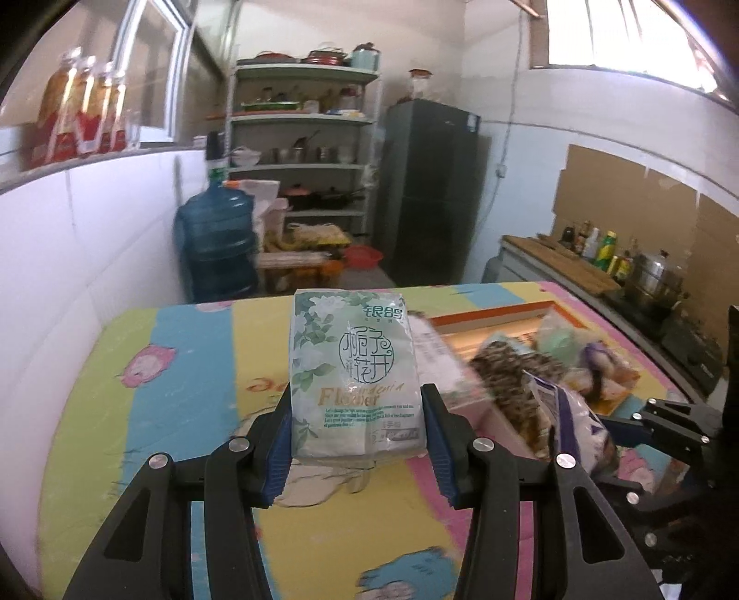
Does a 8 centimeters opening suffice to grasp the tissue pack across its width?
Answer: yes
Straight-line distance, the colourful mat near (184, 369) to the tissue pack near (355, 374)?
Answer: 26.9 centimeters
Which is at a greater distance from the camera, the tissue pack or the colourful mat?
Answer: the colourful mat
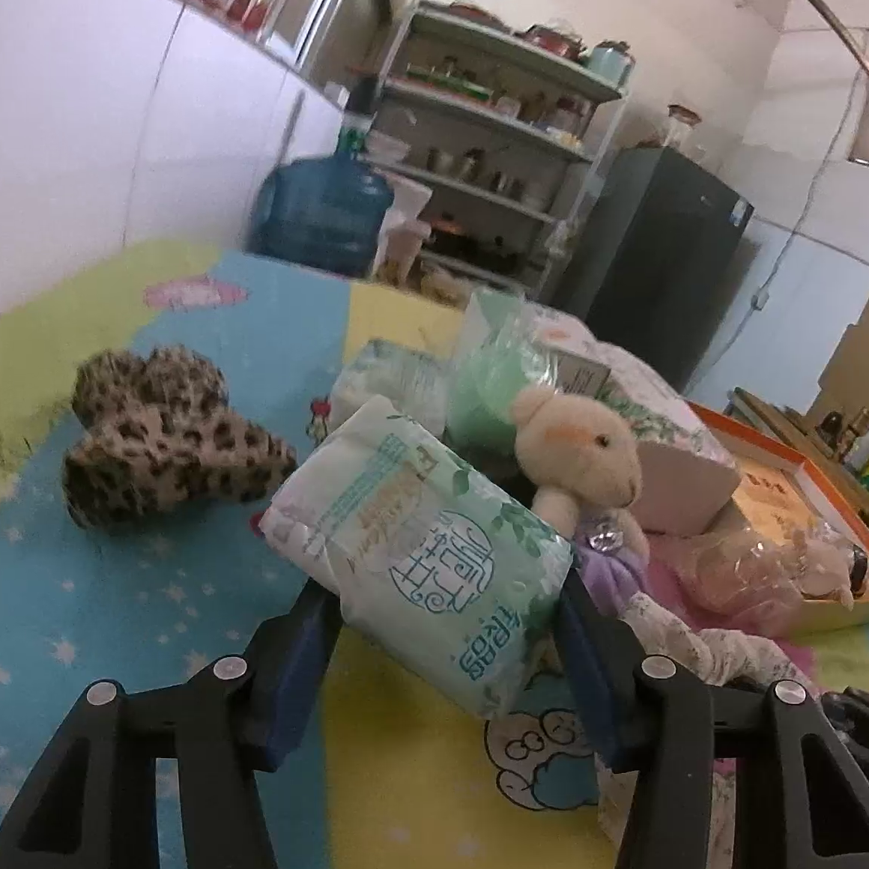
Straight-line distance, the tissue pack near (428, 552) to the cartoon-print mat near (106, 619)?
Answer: 9.9 centimeters
